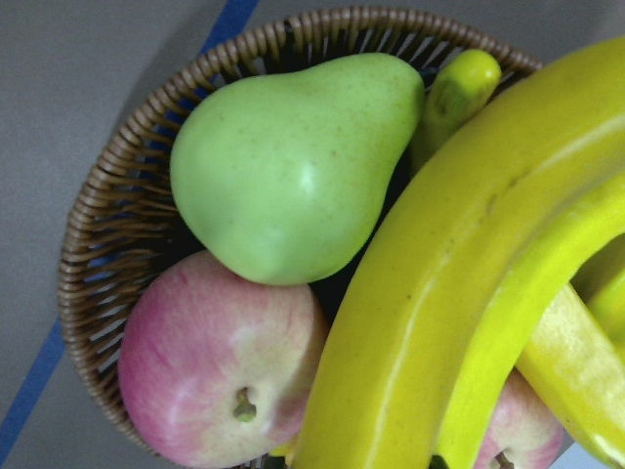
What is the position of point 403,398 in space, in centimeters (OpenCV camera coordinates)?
(2.2, 4.0, 11.0)

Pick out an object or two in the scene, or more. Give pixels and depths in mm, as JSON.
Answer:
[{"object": "basket", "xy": [108, 205], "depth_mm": 158}]

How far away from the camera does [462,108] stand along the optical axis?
135mm

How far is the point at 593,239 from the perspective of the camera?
153 millimetres

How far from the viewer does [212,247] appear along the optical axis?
140 millimetres

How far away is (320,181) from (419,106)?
4.7cm

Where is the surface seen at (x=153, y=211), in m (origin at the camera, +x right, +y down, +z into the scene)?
(-0.064, -0.009, 0.181)

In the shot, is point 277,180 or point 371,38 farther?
point 371,38

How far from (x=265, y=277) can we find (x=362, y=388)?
0.155ft

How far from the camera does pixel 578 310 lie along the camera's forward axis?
18.0 cm

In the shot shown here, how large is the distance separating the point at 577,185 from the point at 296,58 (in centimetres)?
9.4

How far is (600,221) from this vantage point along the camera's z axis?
0.149 metres

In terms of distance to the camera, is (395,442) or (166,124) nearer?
(395,442)

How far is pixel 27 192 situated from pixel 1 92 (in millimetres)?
40

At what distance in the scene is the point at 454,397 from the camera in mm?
153

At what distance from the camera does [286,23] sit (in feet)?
0.460

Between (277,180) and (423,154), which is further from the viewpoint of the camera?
(423,154)

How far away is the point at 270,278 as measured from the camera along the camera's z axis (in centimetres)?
14.2
